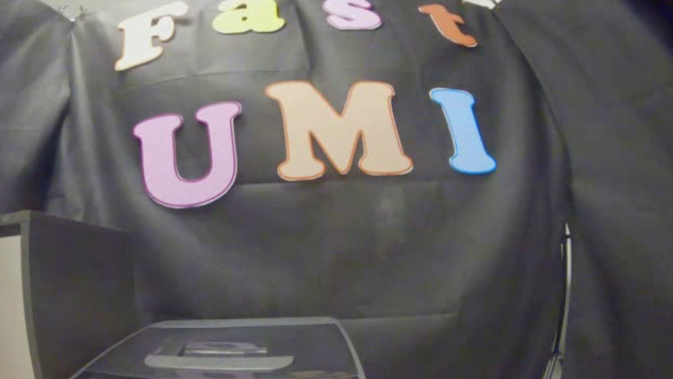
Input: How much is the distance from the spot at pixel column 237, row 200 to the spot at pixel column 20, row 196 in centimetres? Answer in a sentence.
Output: Going straight from the spot at pixel column 237, row 200 to the spot at pixel column 20, row 196 covers 56.3 centimetres.
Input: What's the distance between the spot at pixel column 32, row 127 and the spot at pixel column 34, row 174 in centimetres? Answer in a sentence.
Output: The vector from the spot at pixel column 32, row 127 to the spot at pixel column 34, row 174 has a length of 15.8 centimetres.
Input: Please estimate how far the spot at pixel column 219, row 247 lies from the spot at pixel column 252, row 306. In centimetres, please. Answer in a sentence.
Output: The vector from the spot at pixel column 219, row 247 to the spot at pixel column 252, row 306 has a length of 17.1 centimetres.
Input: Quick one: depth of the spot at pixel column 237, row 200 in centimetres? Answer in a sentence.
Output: The spot at pixel column 237, row 200 sits 77.7 centimetres from the camera.
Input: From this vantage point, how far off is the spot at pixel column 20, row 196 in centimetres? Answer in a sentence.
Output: The spot at pixel column 20, row 196 is at a depth of 60.4 centimetres.
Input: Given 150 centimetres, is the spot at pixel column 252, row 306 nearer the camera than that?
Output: yes
